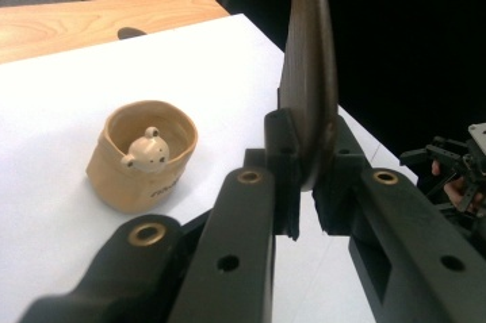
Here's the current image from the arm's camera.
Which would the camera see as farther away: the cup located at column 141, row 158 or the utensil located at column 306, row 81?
The cup
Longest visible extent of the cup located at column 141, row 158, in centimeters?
10.5 centimeters
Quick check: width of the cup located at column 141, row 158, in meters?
0.071 meters
